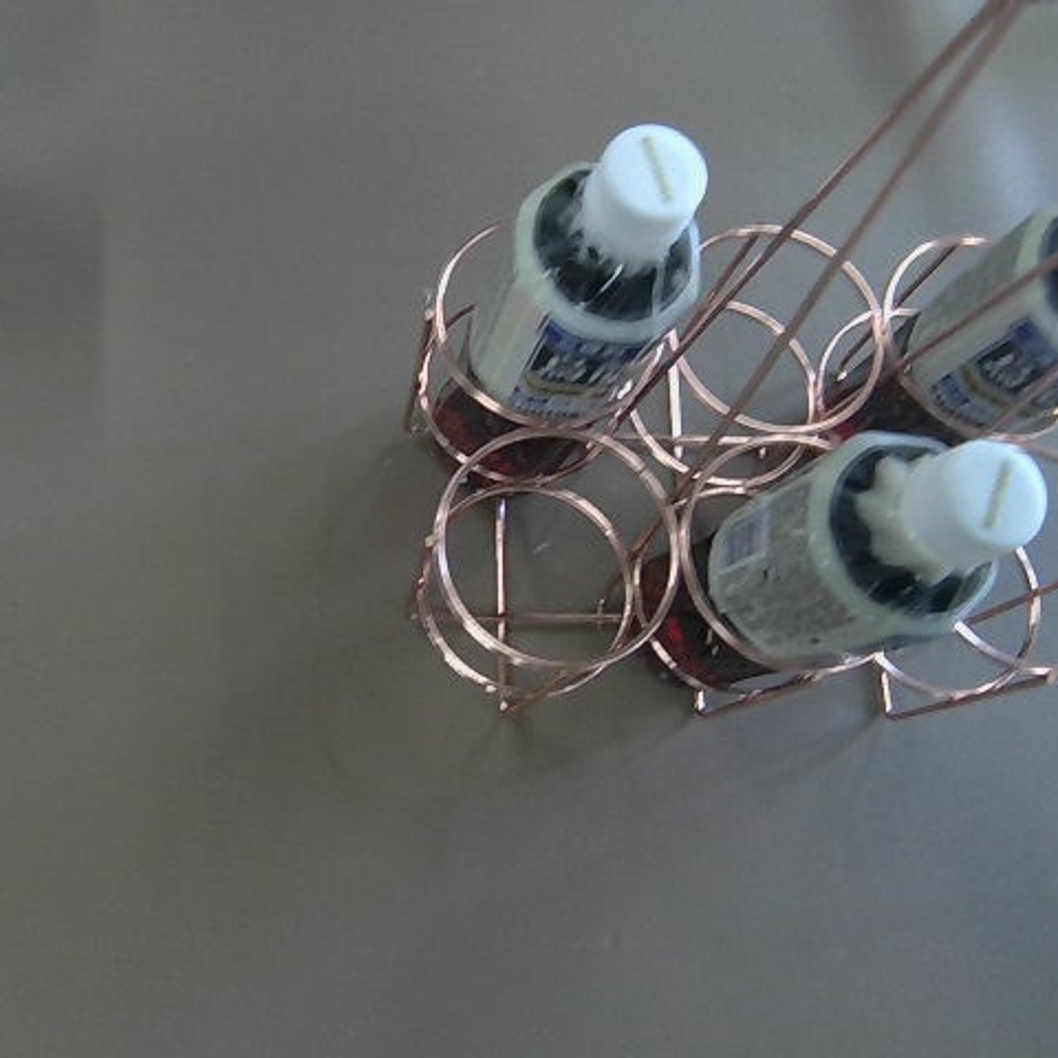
Width-wise, the cap seen at <644, 192> comes in at 3 cm.
In camera coordinates, the cap seen at <644, 192> has a depth of 30 cm.
